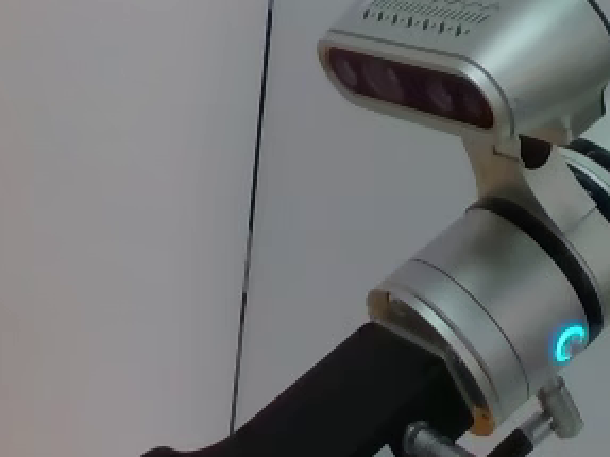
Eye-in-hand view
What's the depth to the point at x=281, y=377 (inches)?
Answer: 35.1 in
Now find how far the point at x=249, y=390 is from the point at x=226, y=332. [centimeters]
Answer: 4.7 cm
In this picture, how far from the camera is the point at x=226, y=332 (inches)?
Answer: 34.8 in
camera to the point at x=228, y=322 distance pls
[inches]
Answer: 34.8 in
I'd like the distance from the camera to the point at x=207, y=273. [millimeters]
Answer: 851 mm
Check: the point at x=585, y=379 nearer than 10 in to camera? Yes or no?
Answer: No
